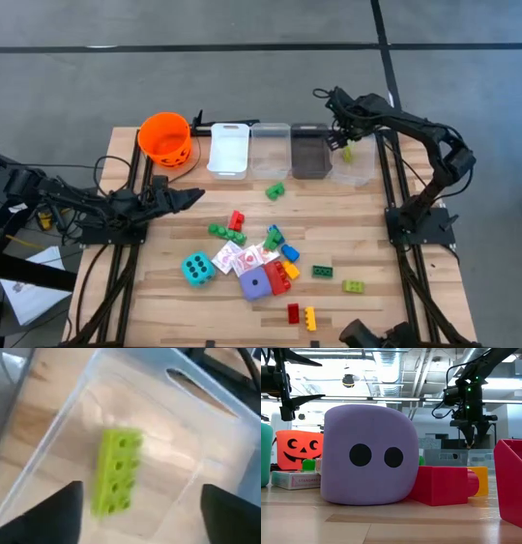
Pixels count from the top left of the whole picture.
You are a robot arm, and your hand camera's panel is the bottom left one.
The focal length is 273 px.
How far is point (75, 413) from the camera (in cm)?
21.0
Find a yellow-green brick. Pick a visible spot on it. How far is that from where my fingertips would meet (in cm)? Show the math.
Where the fingertips would meet: at (144, 493), depth ≈ 10.9 cm
Yellow-green brick: at (117, 473), depth ≈ 20.1 cm
Forward = object depth - fingertip depth = 20.1 - 10.9 = 9.2 cm
Right of the fingertips ≈ -1.1 cm
Down from the fingertips ≈ 0.0 cm
Total distance = √(forward² + right² + down²) = √(9.2² + (-1.1)² + 0.0²) = 9.3 cm
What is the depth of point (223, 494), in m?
0.09
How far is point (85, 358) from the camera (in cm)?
20.7
